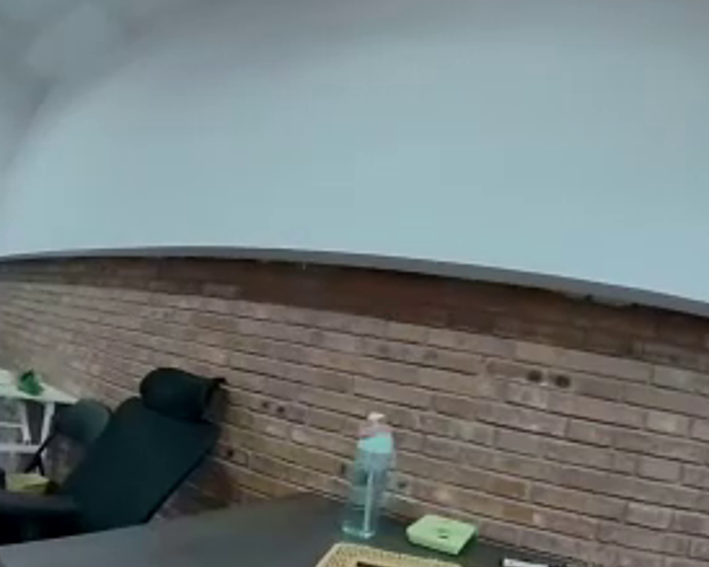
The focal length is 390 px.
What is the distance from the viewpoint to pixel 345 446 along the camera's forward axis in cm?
107.1

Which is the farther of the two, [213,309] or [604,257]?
[213,309]

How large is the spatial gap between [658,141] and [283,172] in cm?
113.6

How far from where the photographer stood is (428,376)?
3.392 ft

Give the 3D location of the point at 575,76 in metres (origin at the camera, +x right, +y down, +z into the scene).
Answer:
(0.602, -0.659, 1.031)

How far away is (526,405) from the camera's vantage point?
882mm

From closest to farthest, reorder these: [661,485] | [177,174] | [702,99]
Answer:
[661,485], [702,99], [177,174]

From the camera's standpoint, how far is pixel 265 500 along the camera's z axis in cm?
89.0

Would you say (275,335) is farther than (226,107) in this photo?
No

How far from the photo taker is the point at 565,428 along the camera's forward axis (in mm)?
814

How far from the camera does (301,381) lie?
1216mm

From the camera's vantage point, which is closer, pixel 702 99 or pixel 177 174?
pixel 702 99

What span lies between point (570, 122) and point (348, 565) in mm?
1156

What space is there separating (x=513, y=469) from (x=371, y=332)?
568 millimetres

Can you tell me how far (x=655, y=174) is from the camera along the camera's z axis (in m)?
0.819

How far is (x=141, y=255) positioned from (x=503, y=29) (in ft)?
5.357

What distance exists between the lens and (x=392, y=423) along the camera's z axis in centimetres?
103.3

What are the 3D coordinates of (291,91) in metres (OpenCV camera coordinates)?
(-0.260, -0.729, 1.545)

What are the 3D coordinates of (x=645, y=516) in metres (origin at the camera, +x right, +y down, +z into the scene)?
(0.678, 0.538, 0.636)

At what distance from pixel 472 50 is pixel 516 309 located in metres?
0.888

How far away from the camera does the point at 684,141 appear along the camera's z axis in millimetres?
815

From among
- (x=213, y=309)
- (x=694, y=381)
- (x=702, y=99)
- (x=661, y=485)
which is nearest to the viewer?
(x=661, y=485)

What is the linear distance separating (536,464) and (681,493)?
38.6 centimetres
